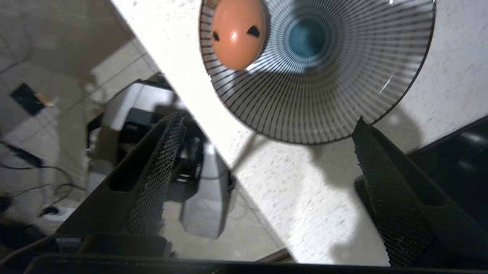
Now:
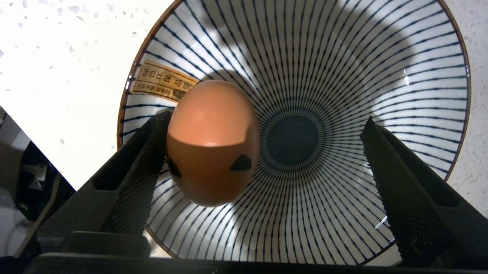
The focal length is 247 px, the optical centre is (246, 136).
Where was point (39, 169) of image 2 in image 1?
[127, 145]
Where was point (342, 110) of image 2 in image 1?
[339, 9]
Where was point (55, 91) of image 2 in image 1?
[157, 17]
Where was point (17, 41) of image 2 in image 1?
out of view
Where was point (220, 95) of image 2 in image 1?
out of view
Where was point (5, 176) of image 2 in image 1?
[105, 150]
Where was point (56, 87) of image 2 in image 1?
[158, 14]
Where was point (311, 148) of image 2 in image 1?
[319, 41]
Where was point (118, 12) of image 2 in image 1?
out of view
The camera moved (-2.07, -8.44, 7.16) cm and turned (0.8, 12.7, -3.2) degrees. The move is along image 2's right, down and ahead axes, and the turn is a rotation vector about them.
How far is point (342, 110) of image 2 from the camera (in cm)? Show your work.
In image 1: (339, 9)
Lens distortion: small
Without the rotation = (339, 9) rotated by (-0.8, -12.7, 3.2) degrees = (286, 24)
Shift in y = 24 - 110 = -86 px
Pixels from centre = 24 - 136 = -112 px
Depth = (focal length * move down - pixels from centre * move ahead) / shift = (247 * (-8.44) - (-112) * 7.16) / (-86) = (-2084.68 - (-801.92)) / (-86) = -1282.76 / (-86) = 14.9 cm
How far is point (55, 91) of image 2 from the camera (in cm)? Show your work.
In image 1: (157, 17)
Lens distortion: small
Without the rotation = (157, 17) rotated by (-0.8, -12.7, 3.2) degrees = (97, 1)
Shift in y = 1 - 91 = -90 px
Pixels from centre = 1 - 136 = -135 px
Depth = (focal length * move down - pixels from centre * move ahead) / shift = (247 * (-8.44) - (-135) * 7.16) / (-90) = (-2084.68 - (-966.6)) / (-90) = -1118.08 / (-90) = 12.4 cm
